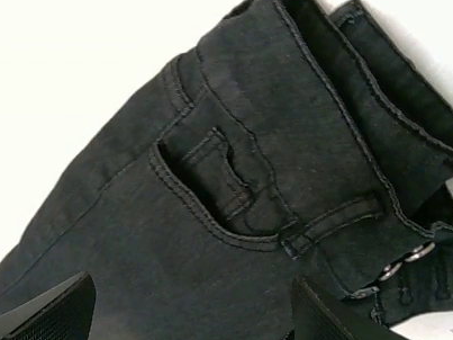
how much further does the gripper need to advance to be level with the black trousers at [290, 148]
3.9 inches.

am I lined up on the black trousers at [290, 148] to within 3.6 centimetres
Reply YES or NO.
NO.

